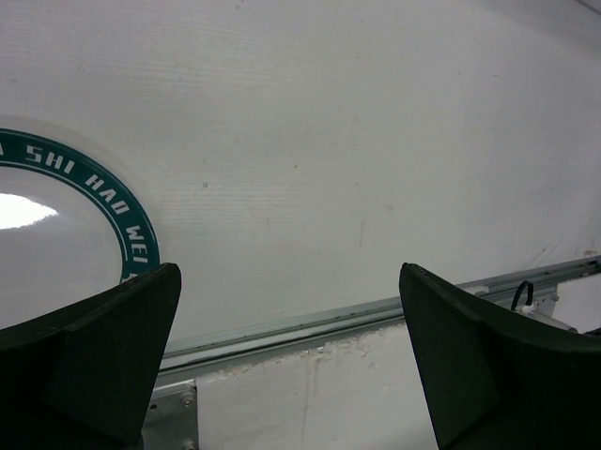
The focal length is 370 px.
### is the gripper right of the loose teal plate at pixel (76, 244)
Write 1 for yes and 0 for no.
1

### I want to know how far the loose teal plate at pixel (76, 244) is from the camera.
27.3 cm

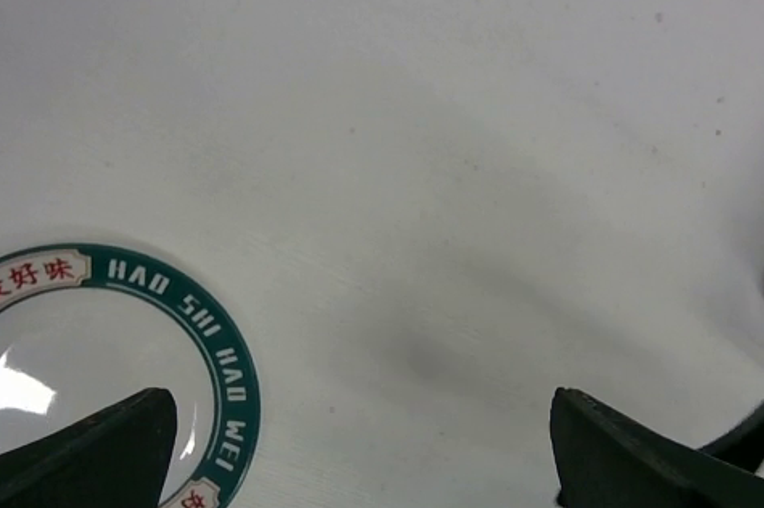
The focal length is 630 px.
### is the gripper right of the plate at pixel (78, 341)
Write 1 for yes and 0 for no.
1

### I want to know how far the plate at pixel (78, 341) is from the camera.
36.6 cm

